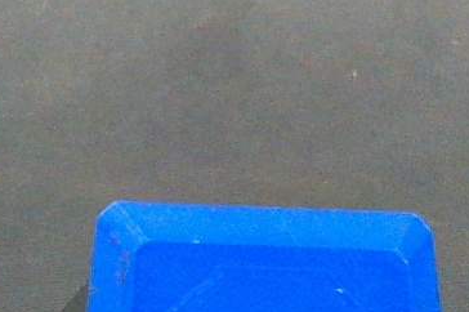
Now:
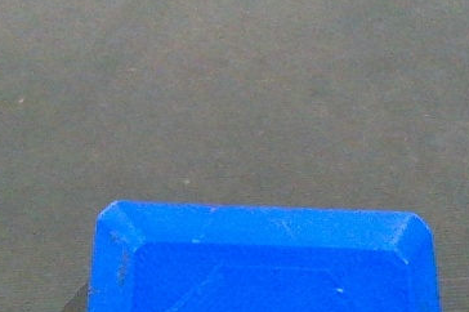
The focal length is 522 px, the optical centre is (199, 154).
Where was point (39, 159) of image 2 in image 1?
[422, 131]
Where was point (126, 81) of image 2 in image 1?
[458, 54]
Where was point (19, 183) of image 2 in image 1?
[419, 155]
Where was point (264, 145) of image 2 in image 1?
out of view
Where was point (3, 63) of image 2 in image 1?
[305, 37]
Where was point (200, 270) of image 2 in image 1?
moved
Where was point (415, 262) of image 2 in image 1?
on the gripper
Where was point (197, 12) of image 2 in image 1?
out of view
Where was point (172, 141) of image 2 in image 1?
out of view
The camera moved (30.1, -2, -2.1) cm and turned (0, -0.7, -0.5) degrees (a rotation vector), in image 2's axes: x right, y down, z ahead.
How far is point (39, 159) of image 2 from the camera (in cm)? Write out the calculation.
In image 1: (422, 131)
Lens distortion: small
With the camera's turn undone = (422, 131) rotated by (0, 0.7, 0.5) degrees = (430, 133)
Disparity in x = 430 - 39 = 391 px
Pixels from centre = 430 - 199 = 231 px
Depth = (focal length * move right - pixels from centre * move ahead) / disparity = (522 * 30.1 - 231 * (-2.1)) / 391 = (15712.2 - (-485.1)) / 391 = 16197.3 / 391 = 41.4 cm
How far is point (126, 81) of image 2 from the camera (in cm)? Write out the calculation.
In image 1: (458, 54)
Lens distortion: small
With the camera's turn undone = (458, 54) rotated by (0, 0.7, 0.5) degrees = (467, 56)
Disparity in x = 467 - 126 = 341 px
Pixels from centre = 467 - 199 = 268 px
Depth = (focal length * move right - pixels from centre * move ahead) / disparity = (522 * 30.1 - 268 * (-2.1)) / 341 = (15712.2 - (-562.8)) / 341 = 16275 / 341 = 47.7 cm
